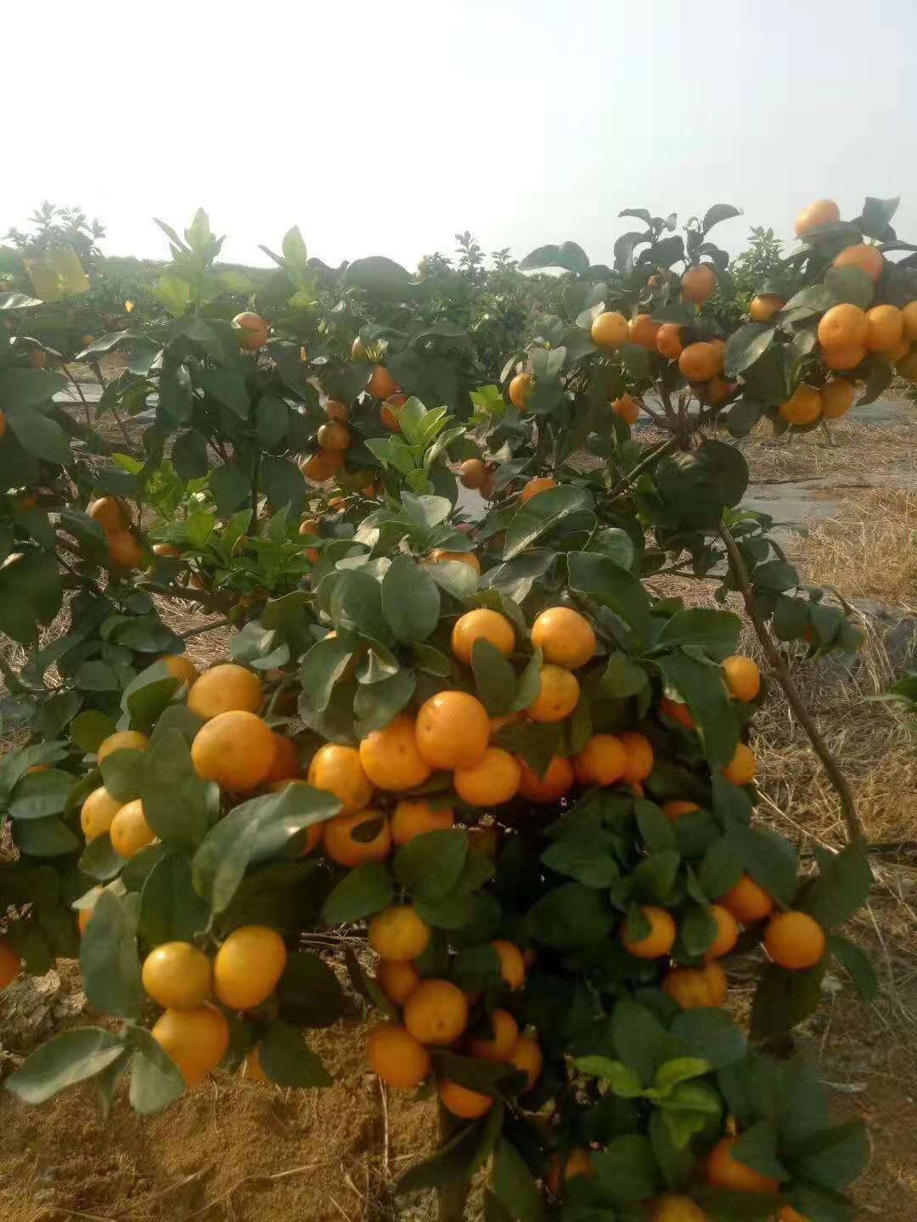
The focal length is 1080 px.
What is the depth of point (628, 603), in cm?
84.3
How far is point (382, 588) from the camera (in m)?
0.79
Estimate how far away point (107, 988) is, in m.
0.70
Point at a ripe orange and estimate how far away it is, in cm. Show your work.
Location: (194, 1040)
Edge pixels: (172, 1010), (213, 1068)
Size in the image = √((213 - 172)² + (1068 - 1010)²) = 71 px
Actual size ≈ 4.5 cm
Depth = focal length · actual size / size in the image = 1080 · 4.5 / 71 = 68.5 cm
